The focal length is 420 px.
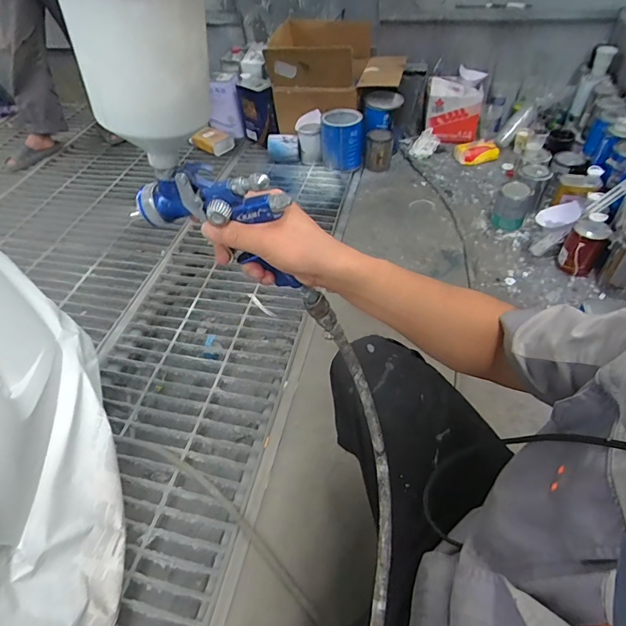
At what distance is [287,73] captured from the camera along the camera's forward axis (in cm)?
159.0

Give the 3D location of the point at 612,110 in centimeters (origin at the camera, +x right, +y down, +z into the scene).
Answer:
(94.4, -63.8, 131.4)

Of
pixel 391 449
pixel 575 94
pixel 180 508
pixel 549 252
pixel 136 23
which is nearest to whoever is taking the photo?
pixel 136 23

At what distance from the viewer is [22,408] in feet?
1.84

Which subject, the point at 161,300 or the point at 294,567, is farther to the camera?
the point at 161,300

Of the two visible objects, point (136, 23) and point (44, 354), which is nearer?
point (136, 23)

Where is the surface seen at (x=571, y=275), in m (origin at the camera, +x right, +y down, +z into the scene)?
(0.769, -0.113, 1.238)

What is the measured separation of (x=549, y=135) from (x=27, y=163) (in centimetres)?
230.6

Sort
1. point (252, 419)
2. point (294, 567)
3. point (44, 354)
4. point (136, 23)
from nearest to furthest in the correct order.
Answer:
point (136, 23)
point (44, 354)
point (294, 567)
point (252, 419)

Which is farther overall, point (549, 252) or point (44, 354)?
point (549, 252)

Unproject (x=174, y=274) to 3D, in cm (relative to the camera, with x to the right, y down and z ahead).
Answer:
(-49.0, -13.6, 146.9)

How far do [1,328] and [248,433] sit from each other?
57.0cm

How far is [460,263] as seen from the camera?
132.3 cm

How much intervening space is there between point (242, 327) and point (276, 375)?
8.61 inches

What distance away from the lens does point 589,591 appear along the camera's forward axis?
9.38 inches

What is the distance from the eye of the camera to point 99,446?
0.73 m

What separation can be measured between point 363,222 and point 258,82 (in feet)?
2.62

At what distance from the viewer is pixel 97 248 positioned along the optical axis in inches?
61.92

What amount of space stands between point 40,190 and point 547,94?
7.185 feet

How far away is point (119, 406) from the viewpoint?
1.09m

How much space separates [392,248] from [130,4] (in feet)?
3.99

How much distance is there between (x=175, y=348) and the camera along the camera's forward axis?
1202 mm

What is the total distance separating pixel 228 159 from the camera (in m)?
1.89
